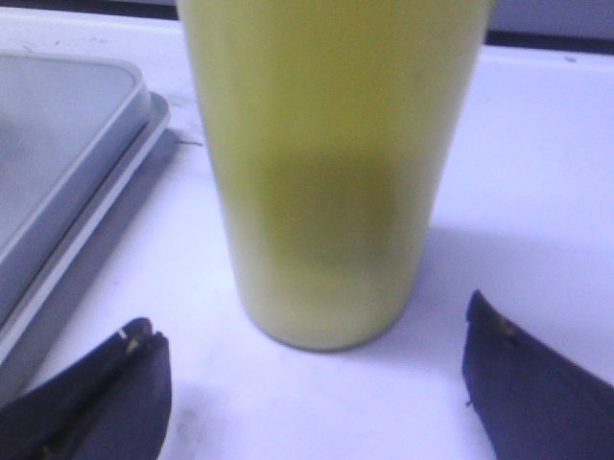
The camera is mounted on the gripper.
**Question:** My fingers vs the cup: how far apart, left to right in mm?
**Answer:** 2 millimetres to the right

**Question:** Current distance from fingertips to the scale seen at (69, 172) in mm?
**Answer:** 108 millimetres

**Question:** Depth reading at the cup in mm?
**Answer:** 83 millimetres

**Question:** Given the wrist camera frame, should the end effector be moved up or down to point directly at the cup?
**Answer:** up

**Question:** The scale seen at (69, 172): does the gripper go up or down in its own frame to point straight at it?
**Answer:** up

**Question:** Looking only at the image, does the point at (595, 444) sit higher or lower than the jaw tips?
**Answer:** lower

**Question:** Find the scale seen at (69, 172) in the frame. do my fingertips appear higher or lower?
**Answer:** lower

